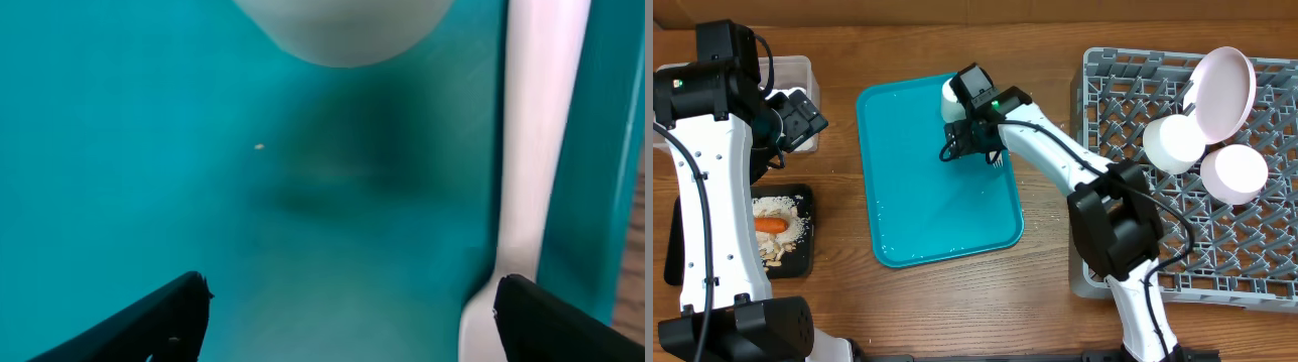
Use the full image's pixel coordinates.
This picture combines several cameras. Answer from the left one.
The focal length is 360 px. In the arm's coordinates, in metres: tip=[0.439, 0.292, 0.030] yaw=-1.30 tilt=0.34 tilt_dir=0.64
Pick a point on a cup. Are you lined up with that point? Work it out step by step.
Cup: at (332, 8)
Where the gripper would land: (362, 251)
Error right in the image ≈ -0.010 m
Error up in the image ≈ 0.081 m
Image right, in the arm's axes = (cos(yaw), sin(yaw)) = (cos(-1.30), sin(-1.30)) = (0.267, -0.964)
Image up, in the arm's axes = (-sin(yaw), cos(yaw)) = (0.964, 0.267)
Move = error right × image right + error up × image up = -0.010 × (0.267, -0.964) + 0.081 × (0.964, 0.267) = (0.075, 0.031) m
Target = tip + move = (0.439, 0.292) + (0.075, 0.031) = (0.514, 0.323) m
Length of the move = √(0.075² + 0.031²) = 0.081 m
Lined up (within 0.02 m)? 0.081 ≥ 0.02, so no
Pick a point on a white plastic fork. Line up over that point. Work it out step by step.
White plastic fork: at (543, 118)
Where the gripper would land: (362, 251)
Error right in the image ≈ 0.053 m
Error up in the image ≈ 0.045 m
Image right, in the arm's axes = (cos(yaw), sin(yaw)) = (cos(-1.30), sin(-1.30)) = (0.267, -0.964)
Image up, in the arm's axes = (-sin(yaw), cos(yaw)) = (0.964, 0.267)
Move = error right × image right + error up × image up = 0.053 × (0.267, -0.964) + 0.045 × (0.964, 0.267) = (0.058, -0.039) m
Target = tip + move = (0.439, 0.292) + (0.058, -0.039) = (0.497, 0.253) m
Length of the move = √(0.058² + (-0.039)²) = 0.070 m
Lined up already (within 0.02 m)? 0.070 ≥ 0.02, so no
